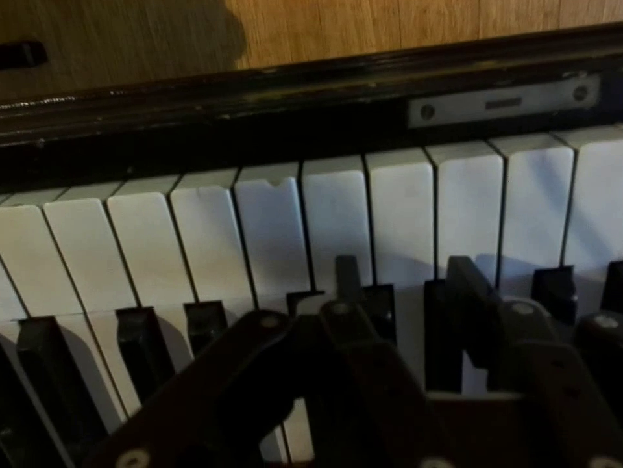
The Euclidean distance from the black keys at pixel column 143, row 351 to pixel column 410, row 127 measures 14 centimeters.
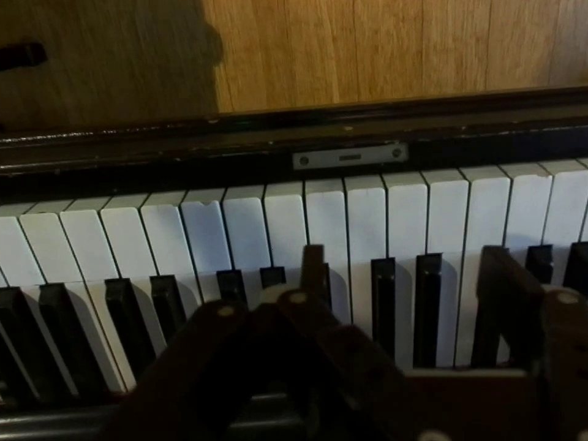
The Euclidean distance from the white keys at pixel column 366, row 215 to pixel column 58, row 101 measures 98 centimeters.
